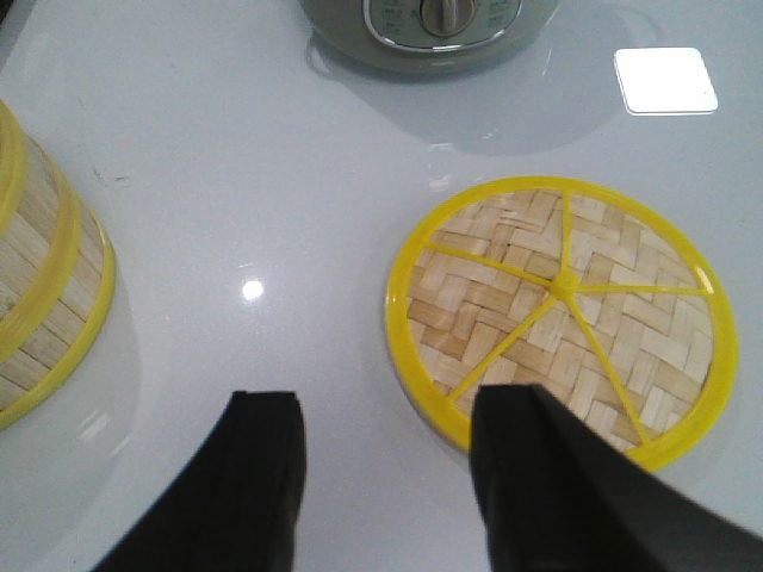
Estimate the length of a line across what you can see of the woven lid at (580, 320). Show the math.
Physical size ≈ 21.9 cm
Opposite edges: (388, 300), (735, 337)
Size in pixels = √((735 - 388)² + (337 - 300)²) = 349 px
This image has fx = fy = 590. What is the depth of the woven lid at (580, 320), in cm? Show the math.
Depth = focal length × physical size / size in pixels = 590 × 21.9 / 349 = 37.0 cm
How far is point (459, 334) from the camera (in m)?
0.369
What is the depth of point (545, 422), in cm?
9.4
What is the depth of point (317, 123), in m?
0.505
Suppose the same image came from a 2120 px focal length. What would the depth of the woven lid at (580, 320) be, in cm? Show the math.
Depth = focal length × physical size / size in pixels = 2120 × 21.9 / 349 = 133.0 cm
